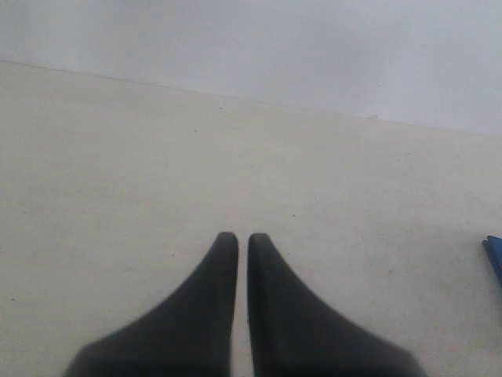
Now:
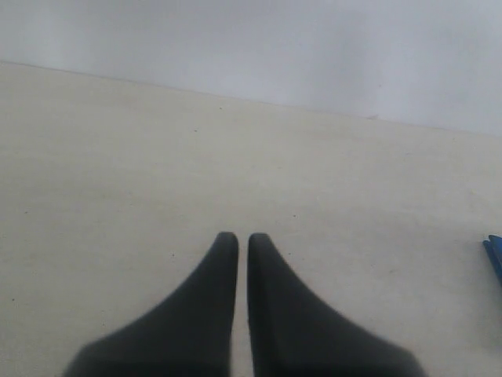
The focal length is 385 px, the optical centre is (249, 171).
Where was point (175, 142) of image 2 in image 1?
[174, 142]
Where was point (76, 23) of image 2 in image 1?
[76, 24]
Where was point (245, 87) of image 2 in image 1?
[244, 88]
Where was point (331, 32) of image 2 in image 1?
[330, 33]
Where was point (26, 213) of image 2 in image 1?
[25, 213]
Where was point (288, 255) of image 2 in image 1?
[287, 255]
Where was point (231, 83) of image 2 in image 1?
[231, 84]
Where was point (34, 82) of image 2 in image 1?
[34, 83]
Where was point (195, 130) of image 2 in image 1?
[195, 131]
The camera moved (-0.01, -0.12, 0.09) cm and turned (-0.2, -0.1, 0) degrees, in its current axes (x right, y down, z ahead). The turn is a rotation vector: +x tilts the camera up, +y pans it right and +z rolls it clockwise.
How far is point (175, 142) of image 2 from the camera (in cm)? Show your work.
In image 1: (174, 142)
Lens distortion: small
Without the rotation = (174, 142) rotated by (0.2, 0.1, 0) degrees = (175, 141)
Shift in y = 141 - 142 = -1 px, too small to triangulate
Depth: about 53.4 cm
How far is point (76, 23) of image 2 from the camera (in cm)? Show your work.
In image 1: (76, 24)
Lens distortion: small
Without the rotation = (76, 24) rotated by (0.2, 0.1, 0) degrees = (77, 23)
Shift in x = 77 - 76 = 1 px, too small to triangulate
Depth: about 58.6 cm
